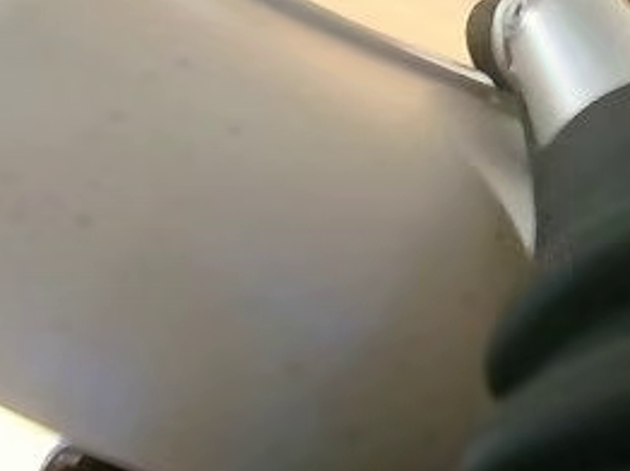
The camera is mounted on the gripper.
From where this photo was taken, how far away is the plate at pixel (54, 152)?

7.5 cm

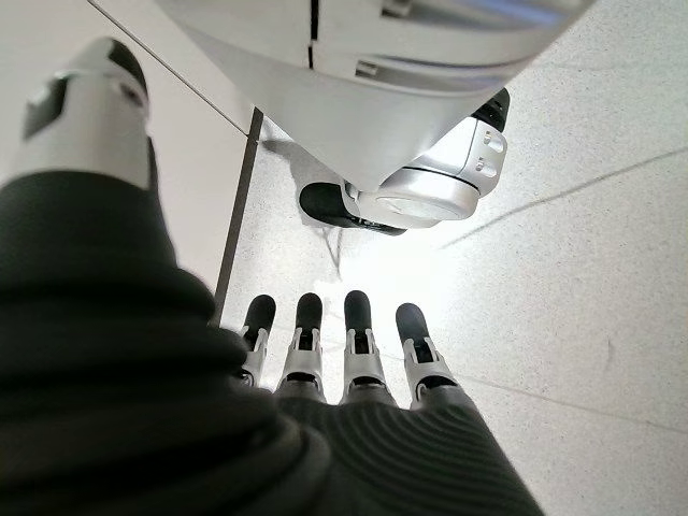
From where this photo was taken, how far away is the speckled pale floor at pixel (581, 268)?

49.7 cm

